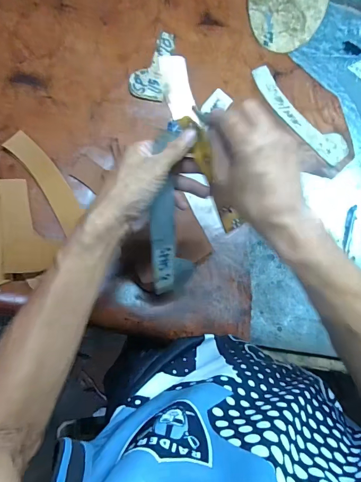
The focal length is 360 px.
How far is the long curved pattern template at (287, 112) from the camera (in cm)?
61.0
